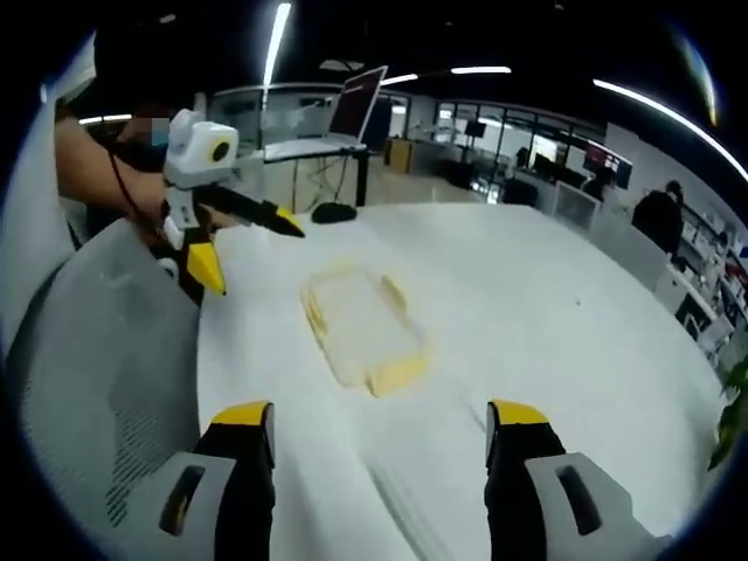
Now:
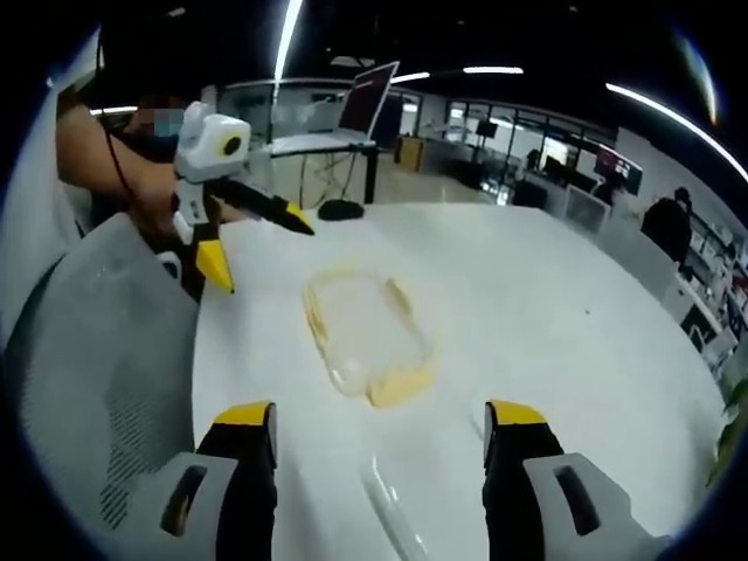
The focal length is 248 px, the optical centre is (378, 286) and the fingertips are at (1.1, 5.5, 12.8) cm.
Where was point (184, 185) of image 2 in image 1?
[173, 192]
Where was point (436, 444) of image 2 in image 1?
[435, 431]
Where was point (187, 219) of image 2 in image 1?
[177, 223]
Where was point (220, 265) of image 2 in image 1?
[212, 268]
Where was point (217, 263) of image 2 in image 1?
[210, 265]
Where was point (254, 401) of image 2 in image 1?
[251, 401]
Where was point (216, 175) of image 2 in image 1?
[206, 182]
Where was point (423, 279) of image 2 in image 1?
[417, 276]
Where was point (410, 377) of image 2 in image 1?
[407, 368]
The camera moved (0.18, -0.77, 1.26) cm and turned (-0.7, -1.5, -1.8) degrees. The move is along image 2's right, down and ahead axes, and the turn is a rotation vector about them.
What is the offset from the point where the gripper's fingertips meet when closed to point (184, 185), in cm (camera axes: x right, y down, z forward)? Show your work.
In image 1: (173, 192)
Lens distortion: too large to triangulate
Depth by eye: about 17.4 cm
Right of the camera: about -19.3 cm
Down from the camera: about -10.1 cm
Offset = (right, down, depth) - fingertips = (-19.3, -10.1, 17.4) - (1.1, 5.5, 12.8) = (-20.4, -15.6, 4.6) cm
Would closing now pinch that exact spot? no
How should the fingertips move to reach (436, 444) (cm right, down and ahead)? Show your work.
In image 1: (435, 431)
Lens distortion: too large to triangulate
Depth by eye: about 17.6 cm
Right of the camera: about 5.0 cm
Down from the camera: about 13.5 cm
Offset = (right, down, depth) - fingertips = (5.0, 13.5, 17.6) - (1.1, 5.5, 12.8) = (3.9, 8.0, 4.8) cm
Would closing now pinch that exact spot? no
